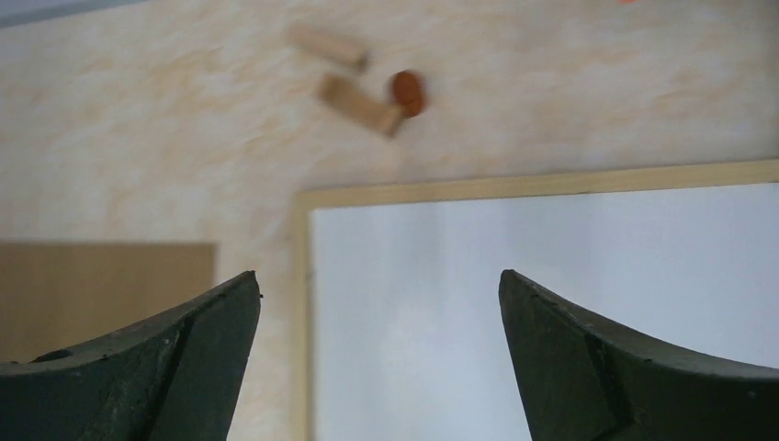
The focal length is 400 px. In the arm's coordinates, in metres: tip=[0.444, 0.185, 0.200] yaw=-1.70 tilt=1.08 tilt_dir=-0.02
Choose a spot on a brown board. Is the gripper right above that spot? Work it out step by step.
Brown board: at (79, 288)
Going straight down, the gripper lands at: (425, 293)
Gap right in the image: about -0.336 m
Gap up in the image: about 0.003 m
Image right, in the arm's axes = (cos(yaw), sin(yaw)) = (cos(-1.70), sin(-1.70)) = (-0.129, -0.992)
Image up, in the arm's axes = (-sin(yaw), cos(yaw)) = (0.992, -0.129)
Move = gap right * image right + gap up * image up = -0.336 * (-0.129, -0.992) + 0.003 * (0.992, -0.129) = (0.046, 0.333) m
Target = tip + move = (0.444, 0.185) + (0.046, 0.333) = (0.490, 0.518) m
Length of the move = sqrt(0.046^2 + 0.333^2) = 0.336 m
Lined up (within 0.02 m)? 0.336 >= 0.02, so no
